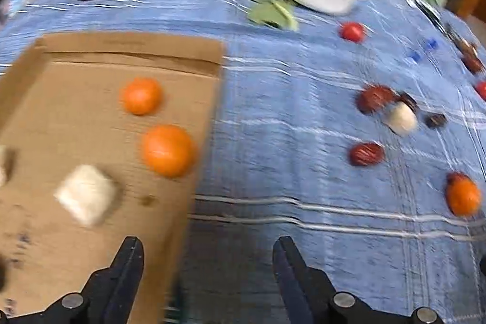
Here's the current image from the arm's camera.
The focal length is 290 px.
Suppose I flip the picture like a mirror. Where does the white chunk near (x=86, y=192) land relative to the tangerine near (x=168, y=151): left or right?
right
Counting the white chunk near (x=86, y=192) and the tangerine near (x=168, y=151), how many lie further left in the image than the tangerine near (x=168, y=151): none or one?
one
